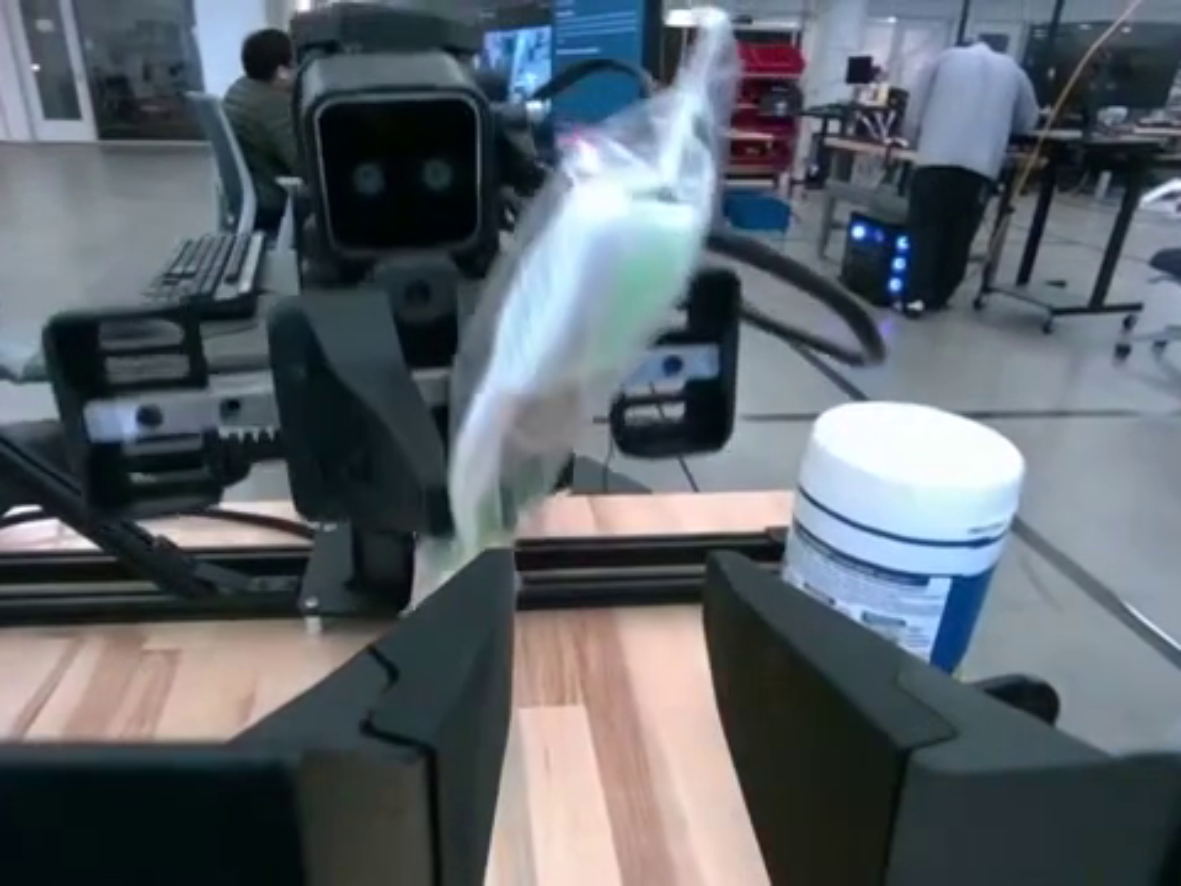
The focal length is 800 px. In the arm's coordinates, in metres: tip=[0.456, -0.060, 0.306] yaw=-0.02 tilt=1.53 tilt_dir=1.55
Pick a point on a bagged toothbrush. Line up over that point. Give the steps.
Bagged toothbrush: at (591, 274)
Where the gripper would land: (611, 580)
Gap right in the picture ≈ -0.005 m
Gap up in the picture ≈ 0.000 m
Picture right, in the arm's axes = (cos(yaw), sin(yaw)) = (cos(-0.02), sin(-0.02)) = (1.000, -0.020)
Picture up, in the arm's axes = (-sin(yaw), cos(yaw)) = (0.020, 1.000)
Move = gap right · picture right + gap up · picture up = -0.005 · (1.000, -0.020) + 0.000 · (0.020, 1.000) = (-0.005, 0.000) m
Goal = tip + move = (0.456, -0.060) + (-0.005, 0.000) = (0.451, -0.060) m
Distance to move = √((-0.005)² + 0.000²) = 0.005 m
Already lined up (within 0.02 m)? 0.005 < 0.02, so yes
